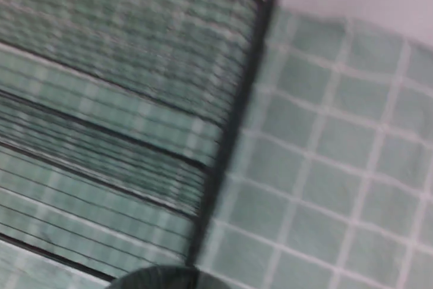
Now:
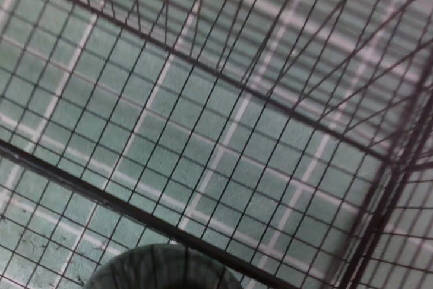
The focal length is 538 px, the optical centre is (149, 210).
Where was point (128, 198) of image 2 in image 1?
[73, 174]
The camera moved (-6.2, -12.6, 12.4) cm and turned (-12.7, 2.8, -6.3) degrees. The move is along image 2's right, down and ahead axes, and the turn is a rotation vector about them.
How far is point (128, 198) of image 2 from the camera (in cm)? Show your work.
Same point in image 1: (73, 174)
Lens distortion: small
Corrected for the turn = (73, 174) rotated by (12.7, -2.8, 6.3) degrees = (54, 40)
Parallax in y = 40 - 198 = -158 px
Pixels from centre = 40 - 210 = -170 px
Depth = (focal length · move down - pixels from centre · move ahead) / parallax = (538 · (-12.6) - (-170) · 12.4) / (-158) = (-6778.8 - (-2108)) / (-158) = -4670.8 / (-158) = 29.6 cm
